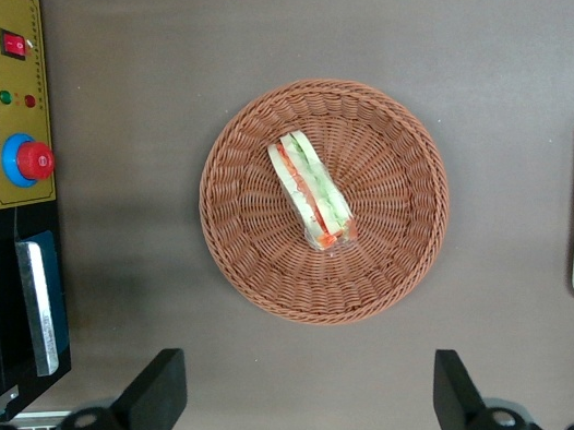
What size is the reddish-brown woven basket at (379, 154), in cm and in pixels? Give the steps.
True size ≈ 29.2 cm
Opposite edges: (200, 201), (447, 201)
Size in the image = 447 - 200 = 247 px
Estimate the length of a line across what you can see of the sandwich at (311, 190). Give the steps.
True size ≈ 4.8 cm
Opposite edges: (291, 200), (331, 181)
Size in the image = sqrt((331 - 291)^2 + (200 - 181)^2) = 44 px
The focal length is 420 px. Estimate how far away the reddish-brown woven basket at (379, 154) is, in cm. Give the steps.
Distance = focal length * true size / size in the image = 420 * 29.2 / 247 = 49.7 cm
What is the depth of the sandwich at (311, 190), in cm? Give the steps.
Distance = focal length * true size / size in the image = 420 * 4.8 / 44 = 45.8 cm
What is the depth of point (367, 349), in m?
0.596
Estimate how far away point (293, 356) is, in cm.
59.5
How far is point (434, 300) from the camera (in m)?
0.584
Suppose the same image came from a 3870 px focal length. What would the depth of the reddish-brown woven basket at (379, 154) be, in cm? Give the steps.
Distance = focal length * true size / size in the image = 3870 * 29.2 / 247 = 457.5 cm
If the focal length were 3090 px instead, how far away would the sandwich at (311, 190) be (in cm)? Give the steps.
Distance = focal length * true size / size in the image = 3090 * 4.8 / 44 = 337.1 cm
